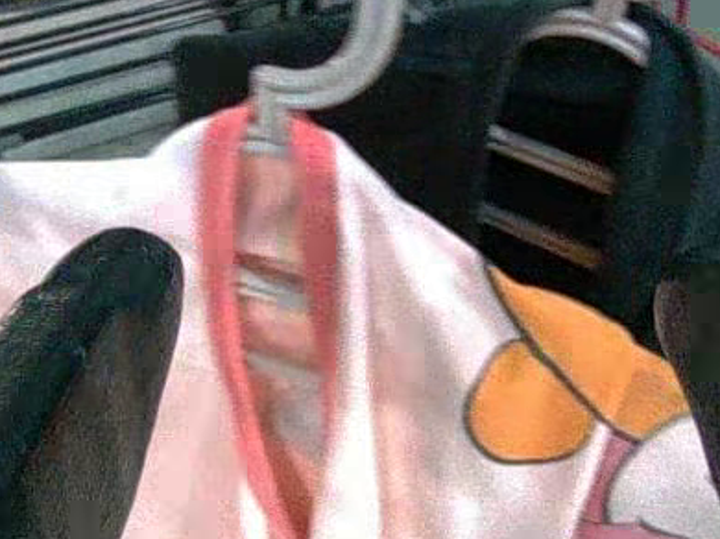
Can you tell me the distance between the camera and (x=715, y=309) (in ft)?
0.289

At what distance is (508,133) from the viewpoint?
0.828 ft

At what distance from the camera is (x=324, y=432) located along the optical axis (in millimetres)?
194

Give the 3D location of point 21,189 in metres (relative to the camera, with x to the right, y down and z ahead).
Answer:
(-0.086, -0.021, 0.191)

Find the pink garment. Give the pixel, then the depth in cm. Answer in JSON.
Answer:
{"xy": [384, 403], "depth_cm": 19.2}

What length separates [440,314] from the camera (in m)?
0.182

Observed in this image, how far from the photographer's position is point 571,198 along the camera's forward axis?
255 mm

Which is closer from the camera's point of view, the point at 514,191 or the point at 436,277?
the point at 436,277

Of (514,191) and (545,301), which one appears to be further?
(514,191)

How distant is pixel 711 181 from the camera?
0.224 metres

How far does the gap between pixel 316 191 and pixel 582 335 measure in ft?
0.238

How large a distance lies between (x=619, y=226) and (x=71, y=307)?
7.69 inches

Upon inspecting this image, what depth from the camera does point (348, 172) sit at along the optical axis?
0.570 ft

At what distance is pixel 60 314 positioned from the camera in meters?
0.074

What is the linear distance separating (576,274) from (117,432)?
0.679 ft

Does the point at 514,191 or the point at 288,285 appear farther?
the point at 514,191

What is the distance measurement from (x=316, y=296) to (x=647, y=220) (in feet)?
0.368

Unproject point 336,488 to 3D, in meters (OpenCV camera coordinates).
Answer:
(-0.006, 0.054, 0.190)
